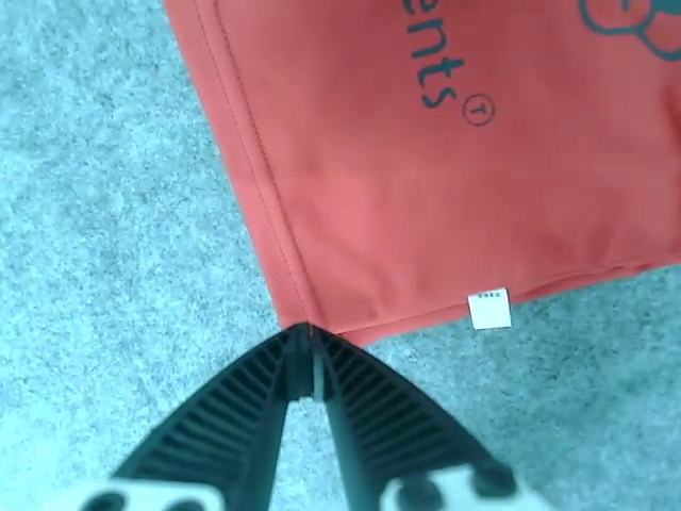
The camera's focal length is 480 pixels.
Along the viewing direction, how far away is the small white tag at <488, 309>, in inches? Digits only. 7.6
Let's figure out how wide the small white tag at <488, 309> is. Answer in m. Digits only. 0.015
